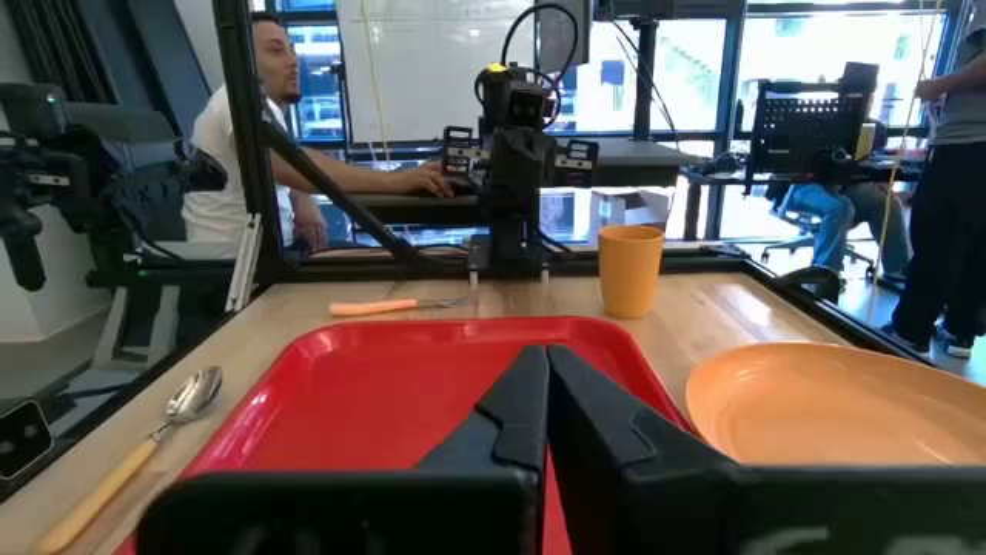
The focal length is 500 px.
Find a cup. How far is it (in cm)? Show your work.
Pixel: (632, 244)
Edges: (631, 225), (631, 318)
Apparent size = 318 - 225 = 93 px
True size ≈ 11.6 cm
Distance from the camera = focal length · true size / apparent size = 500 · 11.6 / 93 = 62.4 cm
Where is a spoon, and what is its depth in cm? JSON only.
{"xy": [193, 398], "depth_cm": 44.7}
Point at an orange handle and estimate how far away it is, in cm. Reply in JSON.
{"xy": [361, 309], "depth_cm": 64.4}
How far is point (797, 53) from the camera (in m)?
3.378
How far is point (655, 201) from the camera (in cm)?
322.0
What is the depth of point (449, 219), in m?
1.042
